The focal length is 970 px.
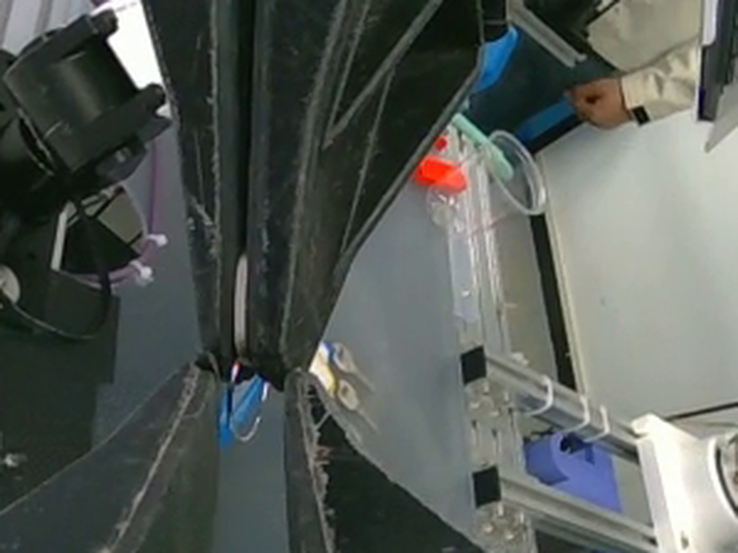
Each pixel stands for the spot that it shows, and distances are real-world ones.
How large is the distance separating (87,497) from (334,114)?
0.080 meters

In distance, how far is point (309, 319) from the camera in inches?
6.02

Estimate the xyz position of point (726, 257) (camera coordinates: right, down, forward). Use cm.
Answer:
(87.5, -4.5, 247.0)

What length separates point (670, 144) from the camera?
2689mm

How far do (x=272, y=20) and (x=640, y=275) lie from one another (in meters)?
2.577

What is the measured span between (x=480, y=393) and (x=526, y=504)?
107 millimetres

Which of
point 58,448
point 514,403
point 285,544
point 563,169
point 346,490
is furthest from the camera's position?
point 563,169

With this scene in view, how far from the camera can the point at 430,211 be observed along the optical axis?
988mm

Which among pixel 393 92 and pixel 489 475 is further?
pixel 489 475

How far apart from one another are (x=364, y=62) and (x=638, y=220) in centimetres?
261.7

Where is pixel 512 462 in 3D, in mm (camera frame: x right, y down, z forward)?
(127, 167, 888)

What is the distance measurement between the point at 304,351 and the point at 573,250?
269.7 cm

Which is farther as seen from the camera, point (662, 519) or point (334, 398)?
point (662, 519)

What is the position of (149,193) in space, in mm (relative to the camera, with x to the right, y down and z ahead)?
(-163, -61, 706)

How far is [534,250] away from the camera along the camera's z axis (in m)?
2.860

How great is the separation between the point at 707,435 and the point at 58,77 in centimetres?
81.0

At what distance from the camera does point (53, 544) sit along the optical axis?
7.9cm

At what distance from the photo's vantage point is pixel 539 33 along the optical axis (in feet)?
4.727

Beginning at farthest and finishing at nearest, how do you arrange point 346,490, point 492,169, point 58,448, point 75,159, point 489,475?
point 492,169 > point 489,475 > point 58,448 > point 75,159 > point 346,490

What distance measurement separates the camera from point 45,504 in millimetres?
89

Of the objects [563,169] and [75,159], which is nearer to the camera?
[75,159]

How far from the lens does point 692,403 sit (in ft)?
7.888

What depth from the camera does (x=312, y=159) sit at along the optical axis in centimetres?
14.2
